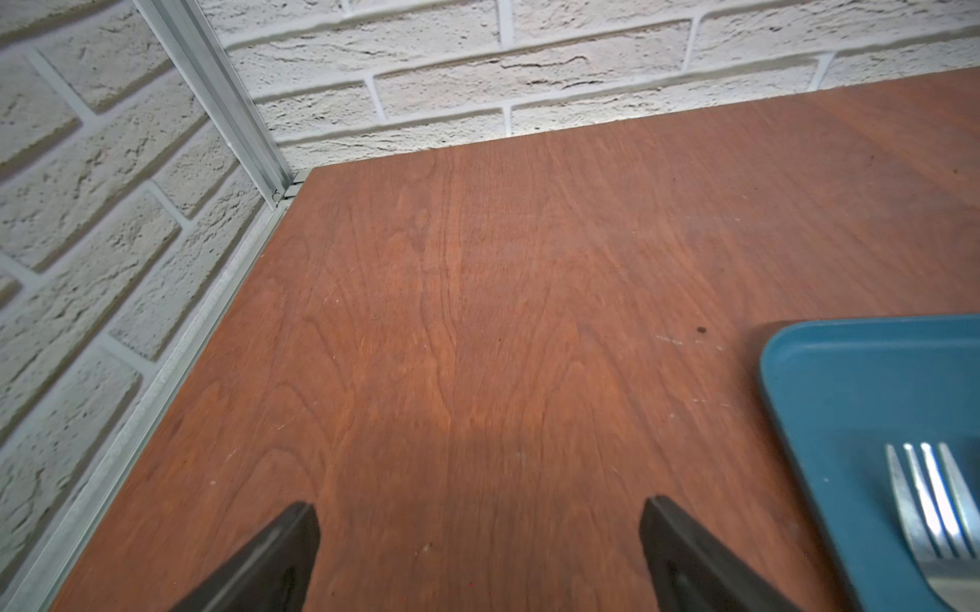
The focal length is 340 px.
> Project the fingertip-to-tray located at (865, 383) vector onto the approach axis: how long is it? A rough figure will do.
6 centimeters more.
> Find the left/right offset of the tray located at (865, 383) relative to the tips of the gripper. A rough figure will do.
Estimate: 17 centimeters to the right.
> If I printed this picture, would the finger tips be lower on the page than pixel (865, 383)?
Yes.
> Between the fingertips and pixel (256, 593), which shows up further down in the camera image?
In the camera image, pixel (256, 593) appears further down.
